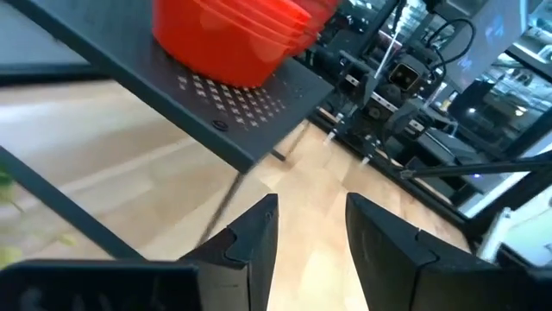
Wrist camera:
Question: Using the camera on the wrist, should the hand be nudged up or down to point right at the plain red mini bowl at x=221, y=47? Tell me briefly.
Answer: The answer is up.

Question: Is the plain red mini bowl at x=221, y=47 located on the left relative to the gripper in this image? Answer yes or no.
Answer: yes

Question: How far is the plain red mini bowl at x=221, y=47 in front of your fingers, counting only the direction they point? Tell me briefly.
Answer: About 0.109 metres.

